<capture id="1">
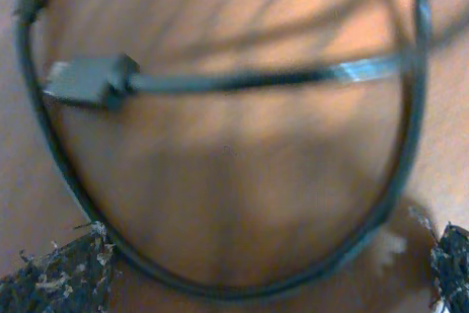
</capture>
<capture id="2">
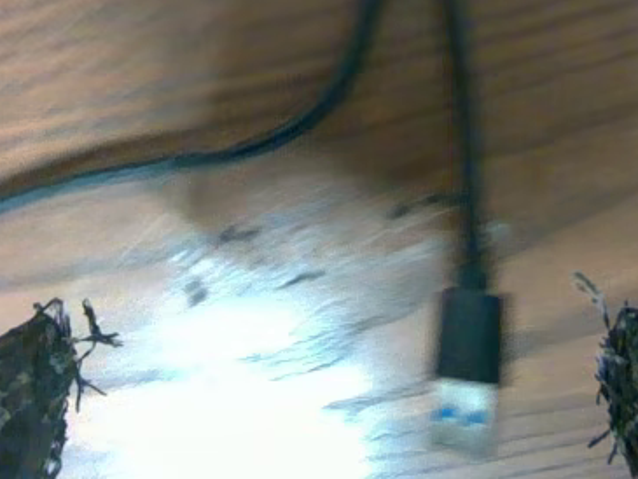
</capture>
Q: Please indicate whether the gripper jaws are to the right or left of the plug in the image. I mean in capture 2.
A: left
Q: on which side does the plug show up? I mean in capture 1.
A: left
